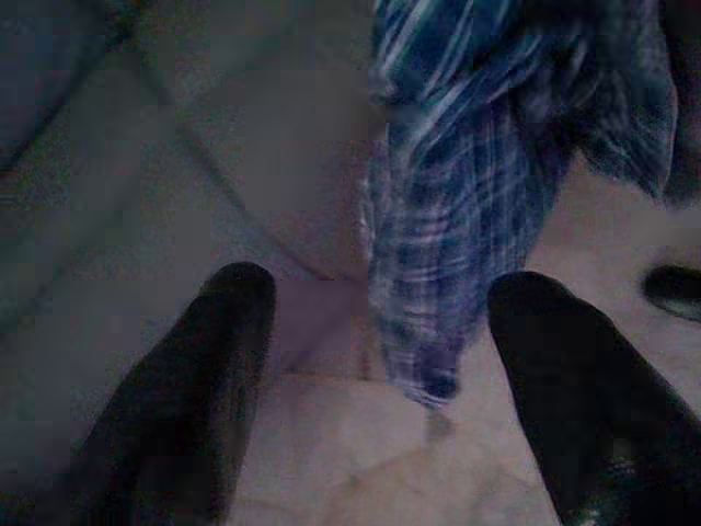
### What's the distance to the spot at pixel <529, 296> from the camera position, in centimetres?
roughly 9.2 centimetres

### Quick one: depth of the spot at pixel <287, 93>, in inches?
roughly 17.5 inches

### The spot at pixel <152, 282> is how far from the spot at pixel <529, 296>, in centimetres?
roughly 44.1 centimetres

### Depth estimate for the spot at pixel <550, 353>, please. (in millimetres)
roughly 76 millimetres

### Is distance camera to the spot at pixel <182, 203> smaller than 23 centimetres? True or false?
false

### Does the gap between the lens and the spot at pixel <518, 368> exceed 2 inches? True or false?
true

